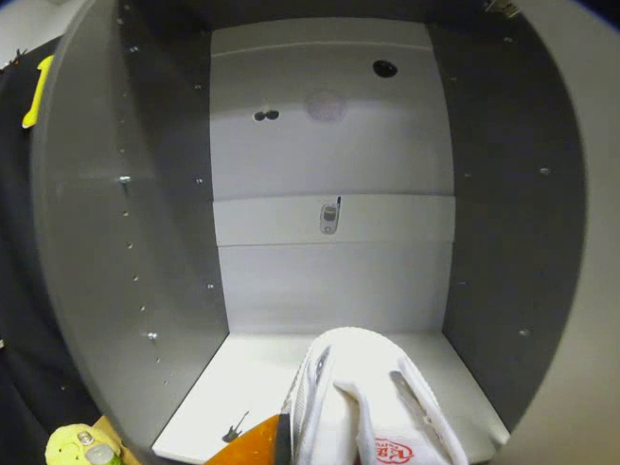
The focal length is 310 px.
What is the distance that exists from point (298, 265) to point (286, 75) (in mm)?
330

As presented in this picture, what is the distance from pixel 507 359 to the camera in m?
0.24

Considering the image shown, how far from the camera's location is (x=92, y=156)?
183 mm

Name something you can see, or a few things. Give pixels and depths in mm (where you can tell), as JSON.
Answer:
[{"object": "cabinet floor", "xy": [253, 385], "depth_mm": 317}, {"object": "shoe cabinet", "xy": [329, 167], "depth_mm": 425}, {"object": "yellow soft toy", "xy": [73, 456], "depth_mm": 280}, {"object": "white shoe", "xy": [371, 414]}]

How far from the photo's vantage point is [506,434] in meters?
0.19

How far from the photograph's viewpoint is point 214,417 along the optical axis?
25.3cm

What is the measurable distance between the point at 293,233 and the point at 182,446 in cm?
33.9

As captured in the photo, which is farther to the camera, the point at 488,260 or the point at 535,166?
the point at 488,260

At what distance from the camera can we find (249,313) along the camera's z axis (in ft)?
1.53

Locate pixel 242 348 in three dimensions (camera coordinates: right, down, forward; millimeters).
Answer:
(-99, 193, 415)

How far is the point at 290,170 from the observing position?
42.9 cm

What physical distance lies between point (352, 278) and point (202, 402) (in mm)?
283

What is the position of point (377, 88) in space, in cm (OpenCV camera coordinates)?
(9.7, -24.6, 40.2)

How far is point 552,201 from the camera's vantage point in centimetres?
19.6

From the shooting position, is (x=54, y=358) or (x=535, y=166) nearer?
(x=535, y=166)

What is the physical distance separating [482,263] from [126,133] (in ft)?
1.32

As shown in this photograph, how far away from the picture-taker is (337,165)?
0.42 metres
